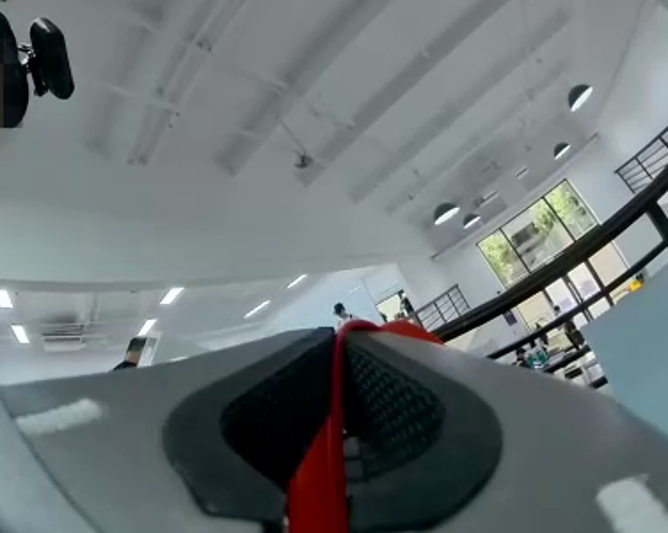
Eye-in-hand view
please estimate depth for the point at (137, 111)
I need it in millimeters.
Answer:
Close to 1894 millimeters.
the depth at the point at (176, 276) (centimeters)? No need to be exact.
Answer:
That's 261 centimeters.
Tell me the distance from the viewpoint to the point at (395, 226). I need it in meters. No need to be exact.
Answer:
6.56 meters, roughly.
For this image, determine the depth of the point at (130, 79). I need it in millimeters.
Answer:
The depth is 1646 millimeters.
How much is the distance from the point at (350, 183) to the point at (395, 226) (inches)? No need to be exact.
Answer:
roughly 73 inches
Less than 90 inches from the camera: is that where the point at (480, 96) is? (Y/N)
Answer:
N.
